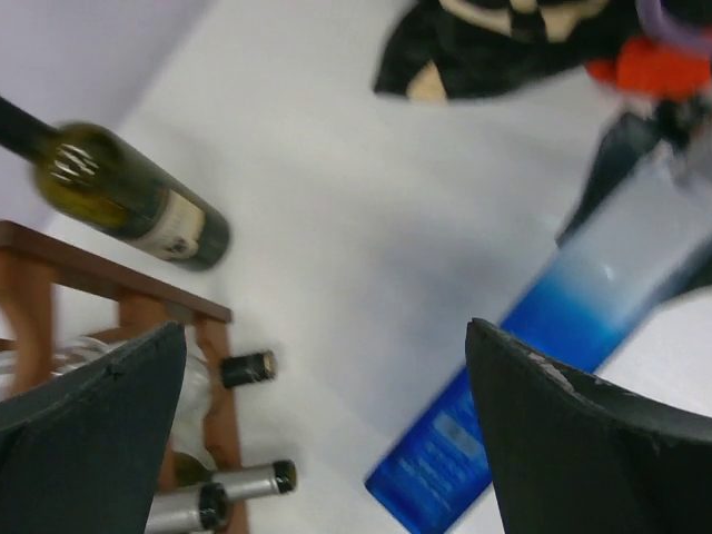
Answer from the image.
### How far away is the blue bottle at pixel (651,234) from the hand's fingertips?
(a) 18.1 inches
(b) 8.6 inches
b

